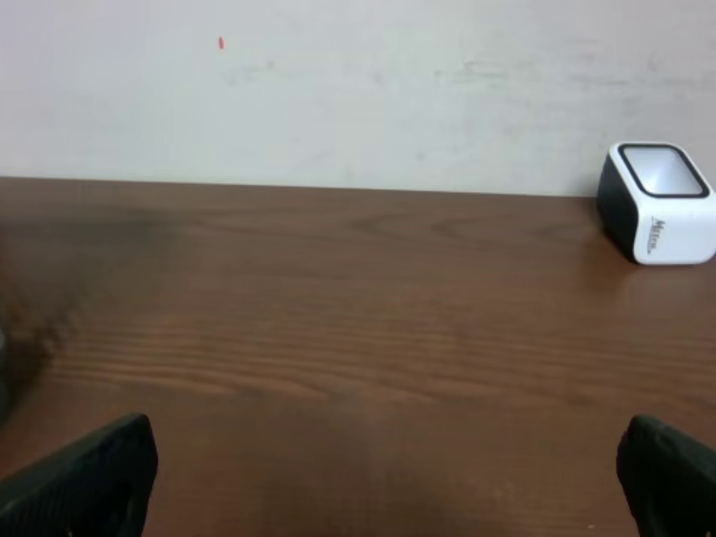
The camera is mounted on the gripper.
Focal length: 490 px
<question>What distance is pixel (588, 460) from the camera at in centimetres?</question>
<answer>about 27.8 cm</answer>
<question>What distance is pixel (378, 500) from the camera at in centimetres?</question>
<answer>about 26.2 cm</answer>
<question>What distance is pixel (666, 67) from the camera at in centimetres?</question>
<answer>about 50.0 cm</answer>
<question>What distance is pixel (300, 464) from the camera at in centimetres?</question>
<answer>about 28.2 cm</answer>
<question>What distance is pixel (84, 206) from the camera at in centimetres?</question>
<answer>about 56.6 cm</answer>
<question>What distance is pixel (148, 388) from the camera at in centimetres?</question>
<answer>about 33.3 cm</answer>
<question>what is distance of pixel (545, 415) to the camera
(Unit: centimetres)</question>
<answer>about 30.8 cm</answer>
